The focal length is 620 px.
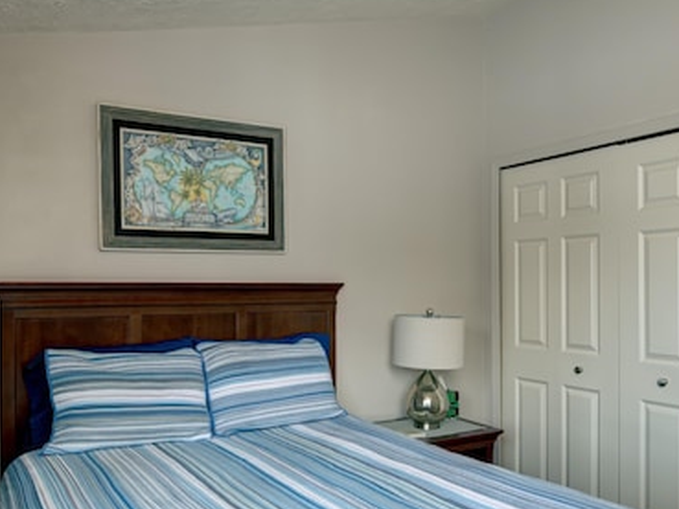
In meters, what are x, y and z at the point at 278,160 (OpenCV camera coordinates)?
(-0.30, -0.45, 3.05)

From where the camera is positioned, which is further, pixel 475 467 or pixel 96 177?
pixel 96 177

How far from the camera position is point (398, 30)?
3.44 metres

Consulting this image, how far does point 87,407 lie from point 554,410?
7.48 feet

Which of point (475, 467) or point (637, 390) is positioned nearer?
point (475, 467)

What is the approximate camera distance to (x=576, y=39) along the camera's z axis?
318 centimetres

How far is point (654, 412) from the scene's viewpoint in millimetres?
2749

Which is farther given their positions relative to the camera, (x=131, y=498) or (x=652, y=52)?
(x=652, y=52)

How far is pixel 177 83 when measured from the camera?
2.83m

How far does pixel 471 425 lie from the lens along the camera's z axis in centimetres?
325

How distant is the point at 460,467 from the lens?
1.97m

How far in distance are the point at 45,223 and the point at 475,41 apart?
256cm

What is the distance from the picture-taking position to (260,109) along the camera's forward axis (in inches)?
120

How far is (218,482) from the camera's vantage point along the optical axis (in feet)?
5.87

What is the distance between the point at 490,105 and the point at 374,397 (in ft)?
5.87

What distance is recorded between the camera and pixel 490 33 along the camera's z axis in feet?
12.1

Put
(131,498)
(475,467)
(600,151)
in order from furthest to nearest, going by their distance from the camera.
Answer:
1. (600,151)
2. (475,467)
3. (131,498)

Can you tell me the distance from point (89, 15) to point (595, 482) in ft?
9.97

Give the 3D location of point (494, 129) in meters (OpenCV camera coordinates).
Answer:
(0.87, -0.70, 3.64)

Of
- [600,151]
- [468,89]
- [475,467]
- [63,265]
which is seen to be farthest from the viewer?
[468,89]

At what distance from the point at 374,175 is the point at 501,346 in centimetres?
120

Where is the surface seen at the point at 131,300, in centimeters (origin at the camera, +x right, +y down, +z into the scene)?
(-88, 20, 261)

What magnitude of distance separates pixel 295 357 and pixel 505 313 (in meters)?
1.38
